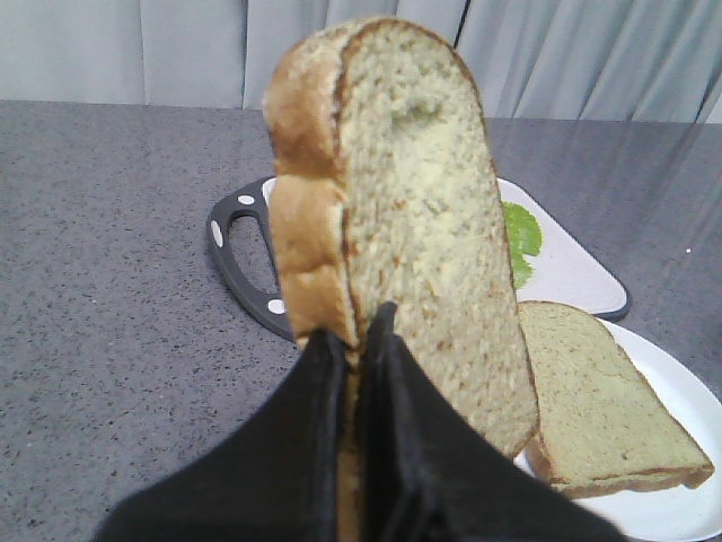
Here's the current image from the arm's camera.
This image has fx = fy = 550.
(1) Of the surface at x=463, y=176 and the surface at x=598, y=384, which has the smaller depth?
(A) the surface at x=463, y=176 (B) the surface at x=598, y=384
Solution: A
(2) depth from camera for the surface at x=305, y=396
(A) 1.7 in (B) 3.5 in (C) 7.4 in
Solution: B
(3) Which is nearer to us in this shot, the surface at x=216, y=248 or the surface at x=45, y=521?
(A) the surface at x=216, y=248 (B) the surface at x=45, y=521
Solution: B
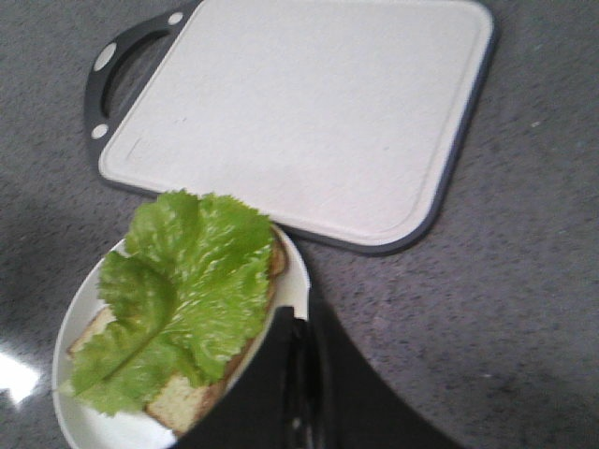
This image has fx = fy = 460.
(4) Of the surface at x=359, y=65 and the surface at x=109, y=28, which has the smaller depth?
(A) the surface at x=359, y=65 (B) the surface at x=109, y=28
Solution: A
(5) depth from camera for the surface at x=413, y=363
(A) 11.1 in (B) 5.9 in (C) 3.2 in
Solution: A
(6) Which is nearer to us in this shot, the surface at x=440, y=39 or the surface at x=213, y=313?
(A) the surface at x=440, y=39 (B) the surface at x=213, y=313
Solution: B
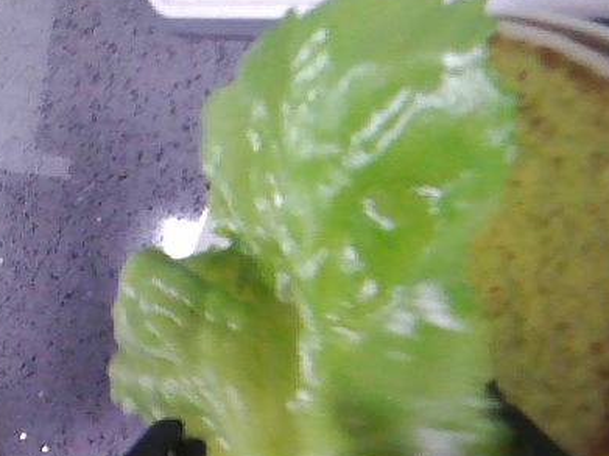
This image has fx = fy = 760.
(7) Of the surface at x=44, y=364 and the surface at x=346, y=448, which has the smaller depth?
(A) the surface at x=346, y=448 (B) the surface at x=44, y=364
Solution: A
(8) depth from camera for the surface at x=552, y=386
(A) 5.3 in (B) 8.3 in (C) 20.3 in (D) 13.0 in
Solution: A
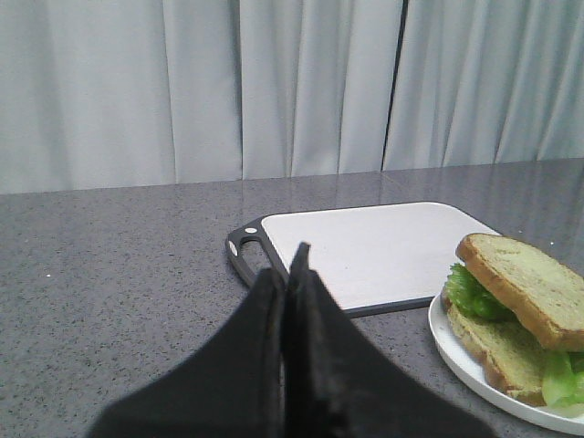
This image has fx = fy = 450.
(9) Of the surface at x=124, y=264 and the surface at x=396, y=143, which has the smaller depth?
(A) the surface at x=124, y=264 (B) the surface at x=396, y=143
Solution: A
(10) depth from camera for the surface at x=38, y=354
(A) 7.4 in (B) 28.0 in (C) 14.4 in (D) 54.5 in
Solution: C
